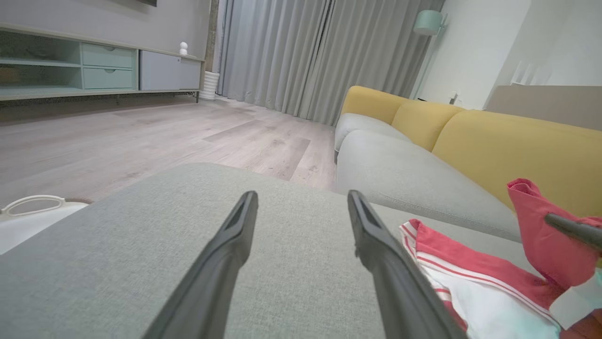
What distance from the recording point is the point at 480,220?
62.1 centimetres

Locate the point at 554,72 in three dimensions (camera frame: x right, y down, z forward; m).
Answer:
(1.644, -0.691, 1.384)

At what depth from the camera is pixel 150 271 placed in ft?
0.68

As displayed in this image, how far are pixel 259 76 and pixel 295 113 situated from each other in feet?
2.60

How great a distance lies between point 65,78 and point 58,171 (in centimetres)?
93.5

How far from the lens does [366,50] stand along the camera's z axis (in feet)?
10.64

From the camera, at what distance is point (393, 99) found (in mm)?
2611

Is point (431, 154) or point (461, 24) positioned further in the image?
point (461, 24)

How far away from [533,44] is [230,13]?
3522mm

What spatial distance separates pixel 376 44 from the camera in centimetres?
319.9

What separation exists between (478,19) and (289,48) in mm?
2307

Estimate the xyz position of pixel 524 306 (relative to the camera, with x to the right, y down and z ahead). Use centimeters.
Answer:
(24.1, 13.7, 23.3)

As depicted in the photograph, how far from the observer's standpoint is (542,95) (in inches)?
45.87

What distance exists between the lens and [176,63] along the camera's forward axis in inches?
85.41

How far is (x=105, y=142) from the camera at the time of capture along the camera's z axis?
122.8 centimetres

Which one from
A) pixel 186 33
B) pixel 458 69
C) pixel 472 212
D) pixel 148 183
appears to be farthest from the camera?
pixel 186 33

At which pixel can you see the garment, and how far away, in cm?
(470, 283), 25.2 cm

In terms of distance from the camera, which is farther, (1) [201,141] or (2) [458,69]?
(2) [458,69]
